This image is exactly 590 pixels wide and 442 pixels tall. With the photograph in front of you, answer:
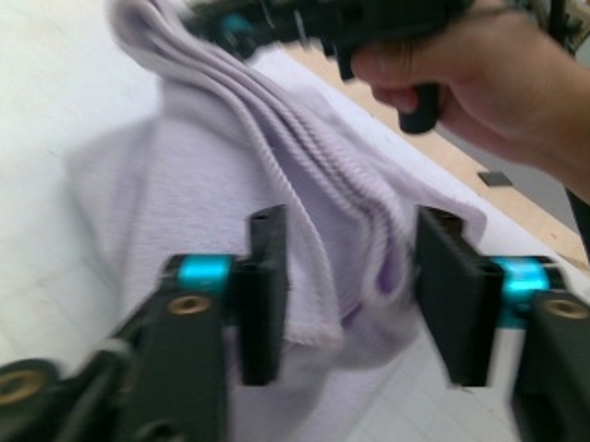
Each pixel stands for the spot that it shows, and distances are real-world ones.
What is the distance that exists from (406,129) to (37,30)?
274 millimetres

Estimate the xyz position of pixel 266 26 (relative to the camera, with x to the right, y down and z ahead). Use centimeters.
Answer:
(-1.2, -8.1, 16.6)

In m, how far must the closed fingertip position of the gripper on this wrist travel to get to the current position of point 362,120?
0.288

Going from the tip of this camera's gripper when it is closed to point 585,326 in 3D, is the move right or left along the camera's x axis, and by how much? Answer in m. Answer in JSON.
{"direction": "right", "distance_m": 0.031}

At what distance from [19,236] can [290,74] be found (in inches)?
11.07

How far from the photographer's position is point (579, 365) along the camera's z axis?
54mm

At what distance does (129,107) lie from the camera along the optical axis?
0.273 meters

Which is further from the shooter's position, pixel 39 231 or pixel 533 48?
pixel 39 231

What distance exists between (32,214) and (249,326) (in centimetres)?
16.7

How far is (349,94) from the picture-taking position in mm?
422

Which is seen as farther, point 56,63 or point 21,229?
point 56,63

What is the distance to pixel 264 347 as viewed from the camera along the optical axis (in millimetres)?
76

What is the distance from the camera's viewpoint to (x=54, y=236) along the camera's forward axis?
0.190 metres

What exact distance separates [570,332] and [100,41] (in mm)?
356

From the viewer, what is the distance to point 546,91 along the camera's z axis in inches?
6.81

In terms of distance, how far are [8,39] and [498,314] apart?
1.116 ft

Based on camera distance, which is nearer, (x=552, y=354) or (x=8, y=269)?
(x=552, y=354)

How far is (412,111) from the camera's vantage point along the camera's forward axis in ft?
0.721

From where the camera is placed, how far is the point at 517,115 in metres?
0.182

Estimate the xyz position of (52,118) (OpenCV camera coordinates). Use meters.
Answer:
(-0.143, -0.060, 0.242)

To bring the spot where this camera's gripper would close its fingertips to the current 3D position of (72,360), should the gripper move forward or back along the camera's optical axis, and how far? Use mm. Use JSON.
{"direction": "forward", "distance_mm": 45}

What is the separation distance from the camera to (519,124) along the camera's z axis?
18.6 centimetres

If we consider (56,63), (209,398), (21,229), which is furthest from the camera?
(56,63)

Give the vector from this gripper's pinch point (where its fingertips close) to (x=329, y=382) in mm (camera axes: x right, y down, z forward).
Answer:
(1, 67, 72)

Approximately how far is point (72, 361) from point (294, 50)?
38.0 centimetres

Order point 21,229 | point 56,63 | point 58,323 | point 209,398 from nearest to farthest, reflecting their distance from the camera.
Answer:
point 209,398
point 58,323
point 21,229
point 56,63

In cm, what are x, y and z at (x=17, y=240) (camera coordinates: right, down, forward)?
(-12.4, 0.9, 18.3)
